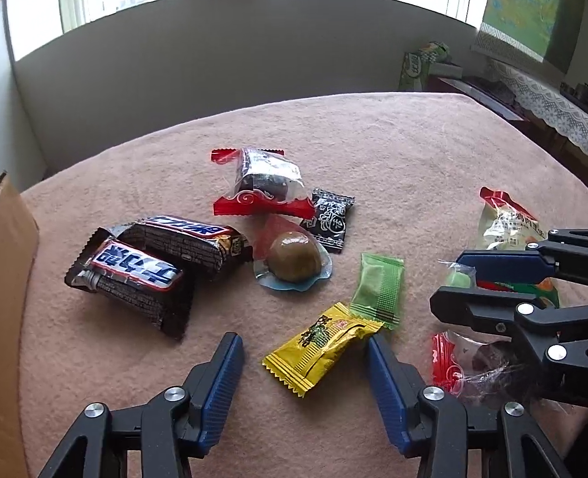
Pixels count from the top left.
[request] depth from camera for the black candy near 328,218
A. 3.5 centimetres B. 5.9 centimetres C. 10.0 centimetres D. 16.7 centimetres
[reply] D
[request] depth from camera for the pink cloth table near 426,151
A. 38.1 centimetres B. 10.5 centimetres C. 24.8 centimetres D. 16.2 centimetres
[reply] C
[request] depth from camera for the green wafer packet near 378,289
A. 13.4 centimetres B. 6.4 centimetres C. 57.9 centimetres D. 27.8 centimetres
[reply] A
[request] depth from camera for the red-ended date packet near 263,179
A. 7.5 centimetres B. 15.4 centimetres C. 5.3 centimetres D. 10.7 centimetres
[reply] B
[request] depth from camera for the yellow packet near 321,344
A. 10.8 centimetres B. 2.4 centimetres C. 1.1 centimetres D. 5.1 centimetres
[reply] A
